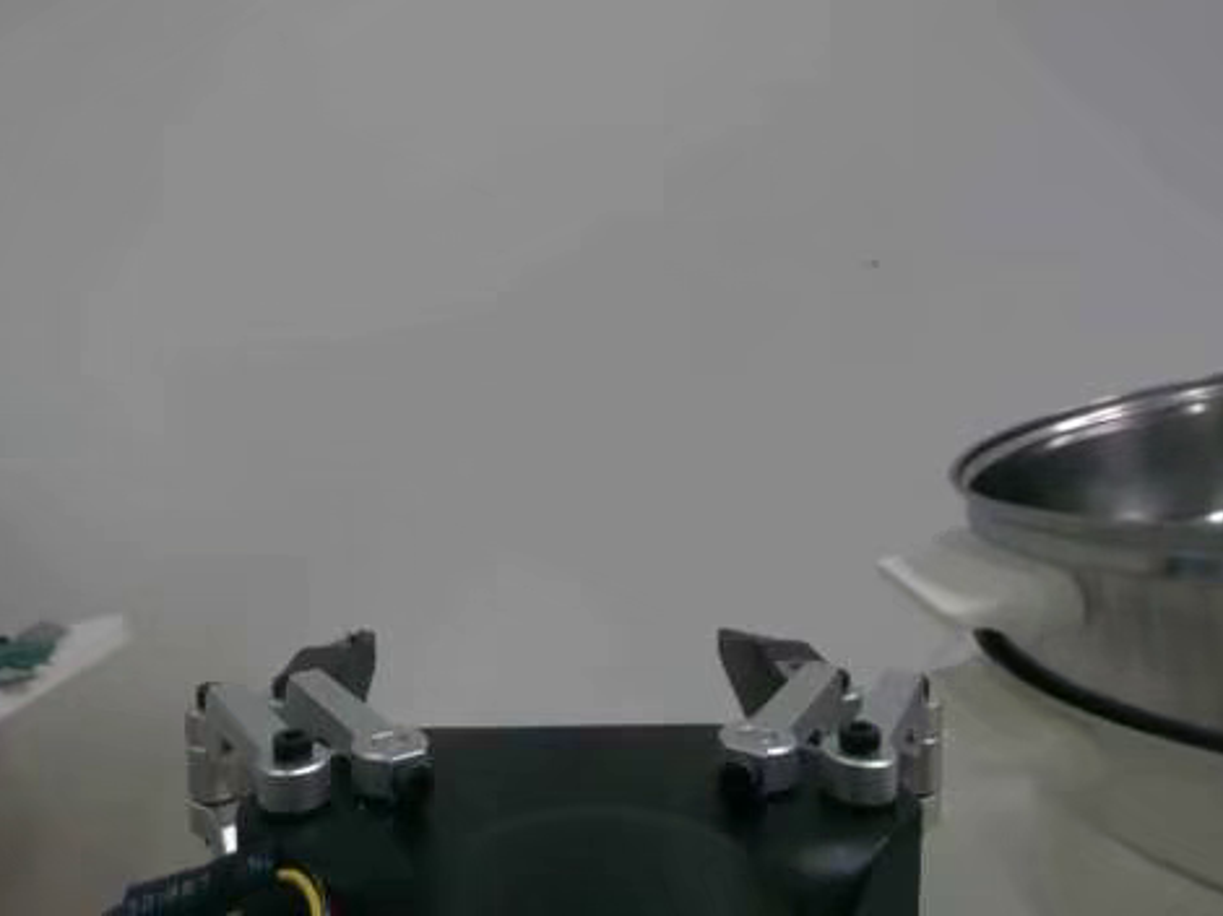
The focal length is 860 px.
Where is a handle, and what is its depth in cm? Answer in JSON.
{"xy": [984, 589], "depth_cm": 31.5}
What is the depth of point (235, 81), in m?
0.666
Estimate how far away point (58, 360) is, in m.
0.713
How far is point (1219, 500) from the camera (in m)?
0.435
